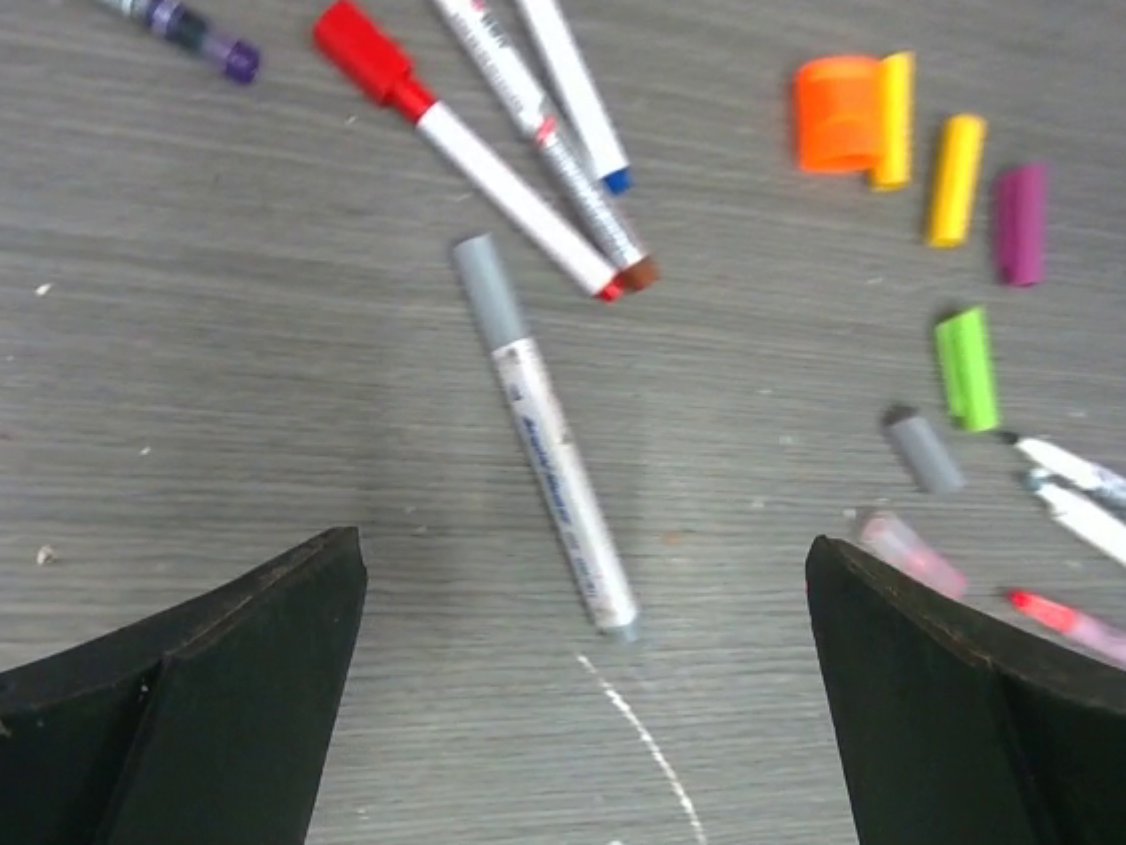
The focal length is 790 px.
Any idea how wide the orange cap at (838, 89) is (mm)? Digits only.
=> 26
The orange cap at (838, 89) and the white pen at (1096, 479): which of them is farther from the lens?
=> white pen
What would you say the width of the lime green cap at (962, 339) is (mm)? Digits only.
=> 17
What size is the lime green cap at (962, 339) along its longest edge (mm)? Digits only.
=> 39
